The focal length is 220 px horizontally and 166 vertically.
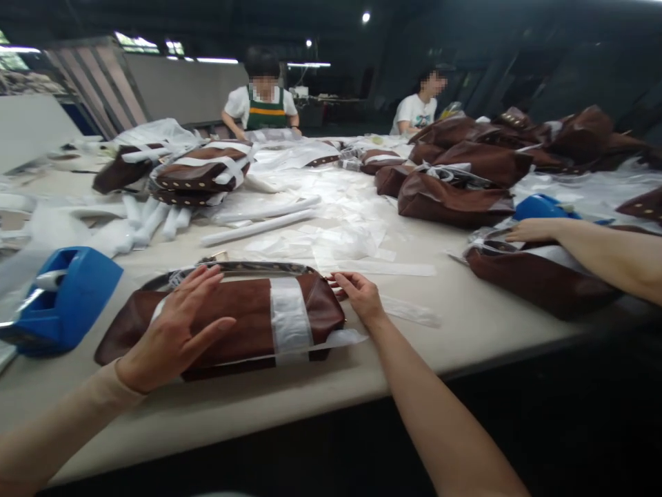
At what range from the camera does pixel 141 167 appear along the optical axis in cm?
60.5

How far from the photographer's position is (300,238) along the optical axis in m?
0.57

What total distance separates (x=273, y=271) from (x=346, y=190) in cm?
56.4

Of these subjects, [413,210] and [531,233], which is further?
[413,210]

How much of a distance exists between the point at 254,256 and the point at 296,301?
0.696ft

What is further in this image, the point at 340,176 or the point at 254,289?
the point at 340,176

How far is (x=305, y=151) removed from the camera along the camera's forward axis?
41.71 inches

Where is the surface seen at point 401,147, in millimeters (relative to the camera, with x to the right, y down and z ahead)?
(409, -804, 1411)

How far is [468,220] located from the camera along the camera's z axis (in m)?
0.68

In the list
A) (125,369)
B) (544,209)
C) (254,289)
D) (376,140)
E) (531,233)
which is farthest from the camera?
(376,140)

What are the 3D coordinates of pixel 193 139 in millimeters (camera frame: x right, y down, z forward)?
(-744, -783, 1102)

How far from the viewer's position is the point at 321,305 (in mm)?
351

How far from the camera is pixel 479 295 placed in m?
0.49

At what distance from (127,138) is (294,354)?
1.47 meters

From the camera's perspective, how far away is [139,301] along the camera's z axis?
309mm

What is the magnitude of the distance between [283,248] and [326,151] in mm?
796

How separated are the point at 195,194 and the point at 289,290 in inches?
18.91

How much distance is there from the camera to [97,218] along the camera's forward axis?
1.647ft

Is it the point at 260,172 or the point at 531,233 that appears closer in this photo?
the point at 531,233

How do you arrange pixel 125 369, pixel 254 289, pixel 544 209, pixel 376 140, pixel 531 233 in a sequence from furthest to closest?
pixel 376 140, pixel 544 209, pixel 531 233, pixel 254 289, pixel 125 369

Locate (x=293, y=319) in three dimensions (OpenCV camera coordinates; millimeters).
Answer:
(-56, 138, 317)

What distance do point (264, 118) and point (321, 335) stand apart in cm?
178.5

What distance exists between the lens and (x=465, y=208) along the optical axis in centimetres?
66.4
